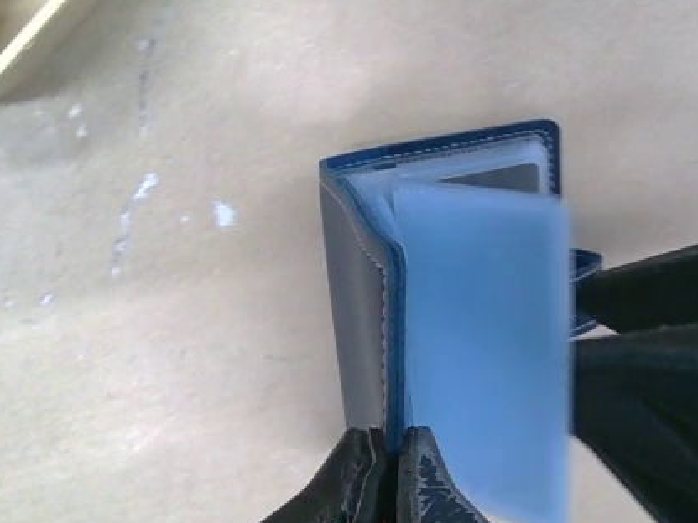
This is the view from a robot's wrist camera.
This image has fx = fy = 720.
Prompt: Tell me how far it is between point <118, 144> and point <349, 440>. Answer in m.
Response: 0.113 metres

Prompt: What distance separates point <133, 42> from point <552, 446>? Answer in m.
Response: 0.147 metres

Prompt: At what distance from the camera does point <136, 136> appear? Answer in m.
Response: 0.202 metres

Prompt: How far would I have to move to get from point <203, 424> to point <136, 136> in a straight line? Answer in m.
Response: 0.087 metres

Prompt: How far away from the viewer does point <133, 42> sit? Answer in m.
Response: 0.197 metres

